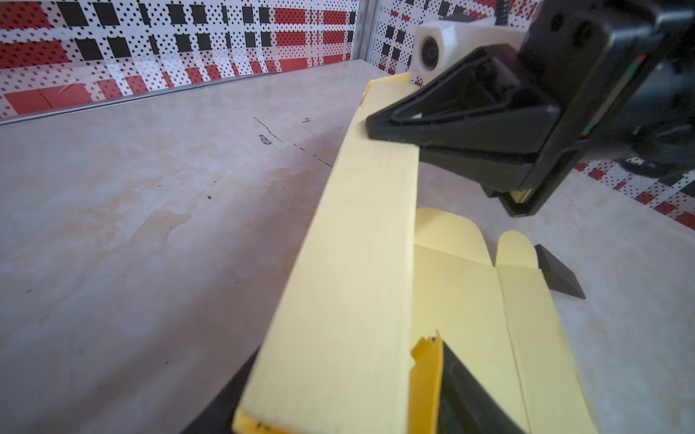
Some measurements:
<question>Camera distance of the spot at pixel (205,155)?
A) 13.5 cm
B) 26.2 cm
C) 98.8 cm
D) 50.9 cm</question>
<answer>B</answer>
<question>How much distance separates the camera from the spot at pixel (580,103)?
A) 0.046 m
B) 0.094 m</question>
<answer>B</answer>
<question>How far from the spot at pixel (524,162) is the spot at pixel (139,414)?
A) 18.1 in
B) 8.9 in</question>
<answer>B</answer>
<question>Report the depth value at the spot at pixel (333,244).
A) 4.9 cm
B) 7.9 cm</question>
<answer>B</answer>
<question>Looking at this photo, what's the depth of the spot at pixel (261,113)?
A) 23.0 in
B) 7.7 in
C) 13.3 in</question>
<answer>C</answer>
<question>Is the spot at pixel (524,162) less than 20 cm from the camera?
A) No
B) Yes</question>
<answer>B</answer>
